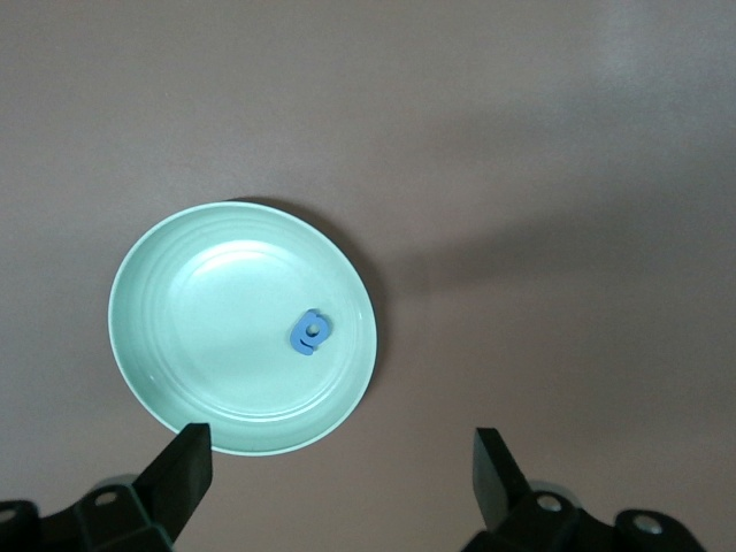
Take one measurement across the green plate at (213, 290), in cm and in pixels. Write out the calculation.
True size ≈ 19.8 cm
Opposite edges: (119, 272), (367, 383)
Apparent size = sqrt((367 - 119)^2 + (383 - 272)^2) = 272 px
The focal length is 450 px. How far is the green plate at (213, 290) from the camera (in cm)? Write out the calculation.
Depth = focal length * true size / apparent size = 450 * 19.8 / 272 = 32.8 cm
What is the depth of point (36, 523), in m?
0.099
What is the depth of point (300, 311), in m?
0.344
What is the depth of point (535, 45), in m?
0.297
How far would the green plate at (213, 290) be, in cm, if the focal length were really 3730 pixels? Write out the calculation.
Depth = focal length * true size / apparent size = 3730 * 19.8 / 272 = 271.5 cm
